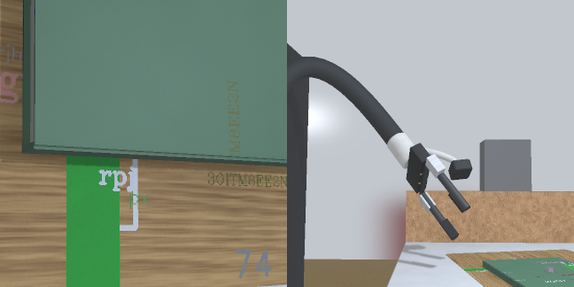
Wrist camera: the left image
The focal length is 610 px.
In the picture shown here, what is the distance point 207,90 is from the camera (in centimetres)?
19.1

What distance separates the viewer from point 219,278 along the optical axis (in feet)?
0.644

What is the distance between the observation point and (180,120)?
0.184 metres

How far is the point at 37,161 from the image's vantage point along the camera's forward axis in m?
0.172
